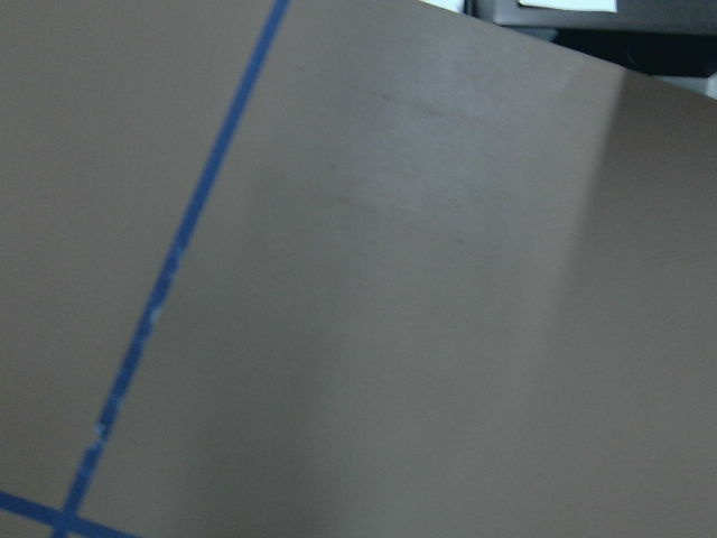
For this image, determine the depth of point <438, 374>. Measure in mm. Format: JSON
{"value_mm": 335}
For this image, determine the depth of point <46, 226>. Measure in mm. Format: JSON
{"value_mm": 336}
For this image, determine the depth of point <157, 22>. Measure in mm. Format: JSON
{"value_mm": 357}
For this image, determine the depth of point <649, 129>. Measure in mm. Format: JSON
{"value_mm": 363}
For this image, determine the depth of point <161, 451>. Measure in mm. Format: JSON
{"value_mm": 321}
